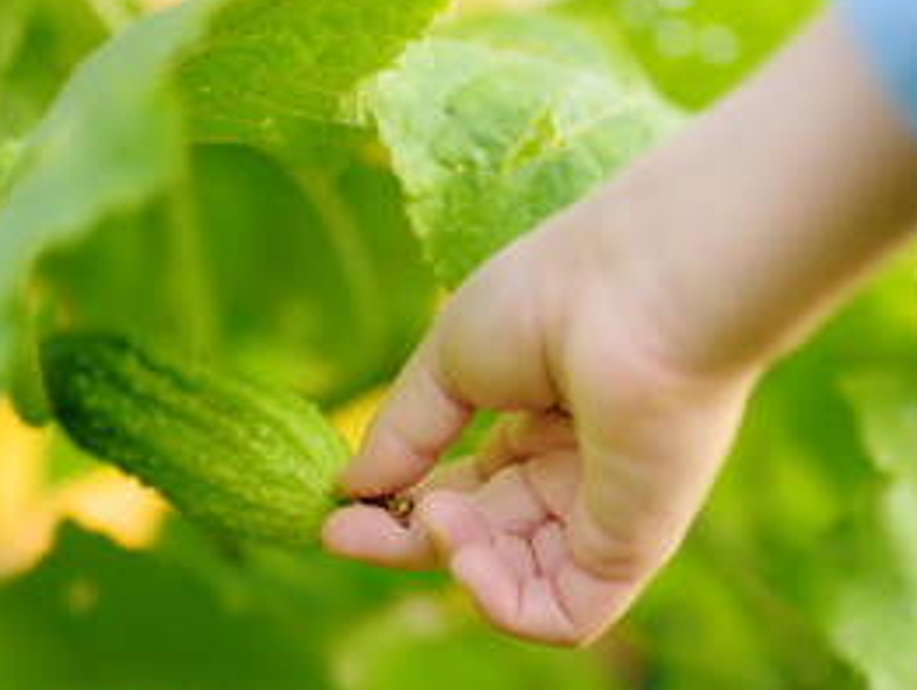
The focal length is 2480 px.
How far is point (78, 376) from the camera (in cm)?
58.0
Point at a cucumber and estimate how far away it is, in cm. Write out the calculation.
Position in the image: (201, 436)
Edges: (43, 359), (337, 506)
Apparent span = √((337 - 43)² + (506 - 359)²) = 329 px
Actual span ≈ 7.4 cm
Distance from the camera = focal length · actual span / apparent span = 2480 · 7.4 / 329 = 55.8 cm
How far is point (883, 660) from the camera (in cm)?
66.3
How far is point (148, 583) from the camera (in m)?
0.752
